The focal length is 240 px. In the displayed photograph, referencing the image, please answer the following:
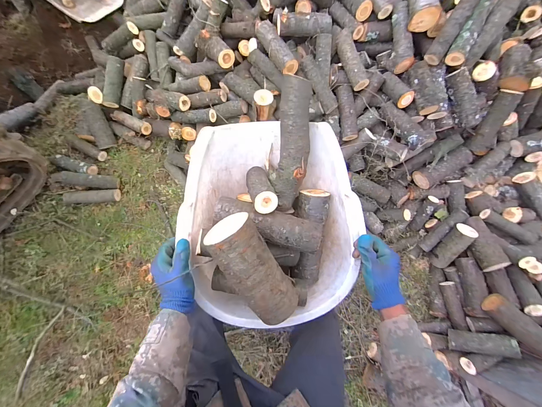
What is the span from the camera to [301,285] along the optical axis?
0.553m

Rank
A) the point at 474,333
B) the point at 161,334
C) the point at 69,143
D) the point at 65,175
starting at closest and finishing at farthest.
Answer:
1. the point at 161,334
2. the point at 474,333
3. the point at 65,175
4. the point at 69,143

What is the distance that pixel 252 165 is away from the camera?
0.583 meters

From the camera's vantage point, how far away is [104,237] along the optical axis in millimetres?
1204

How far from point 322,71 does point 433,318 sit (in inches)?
50.37

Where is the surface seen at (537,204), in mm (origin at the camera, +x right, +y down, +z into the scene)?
(1319, 7, 1199)

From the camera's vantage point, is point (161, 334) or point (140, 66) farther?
point (140, 66)

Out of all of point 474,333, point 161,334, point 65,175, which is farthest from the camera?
point 65,175

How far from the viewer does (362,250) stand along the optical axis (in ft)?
1.539

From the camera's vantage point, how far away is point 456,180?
3.909 feet

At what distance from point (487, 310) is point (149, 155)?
1.739m

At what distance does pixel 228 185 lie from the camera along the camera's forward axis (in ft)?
1.913

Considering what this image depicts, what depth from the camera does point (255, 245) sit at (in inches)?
16.33

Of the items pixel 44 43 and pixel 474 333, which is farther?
pixel 44 43

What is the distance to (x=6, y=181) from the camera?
3.289ft

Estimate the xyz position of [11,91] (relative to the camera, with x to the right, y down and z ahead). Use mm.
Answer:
(-1501, -644, 1403)

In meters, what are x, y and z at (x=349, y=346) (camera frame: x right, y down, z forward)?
(0.374, 0.682, 1.157)

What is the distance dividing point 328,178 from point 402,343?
34.5cm

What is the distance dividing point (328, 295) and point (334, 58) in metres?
0.993

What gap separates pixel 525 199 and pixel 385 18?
110.3 centimetres

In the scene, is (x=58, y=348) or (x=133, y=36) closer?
(x=58, y=348)

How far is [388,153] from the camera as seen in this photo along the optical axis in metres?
1.057

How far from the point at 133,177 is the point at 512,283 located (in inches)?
73.90
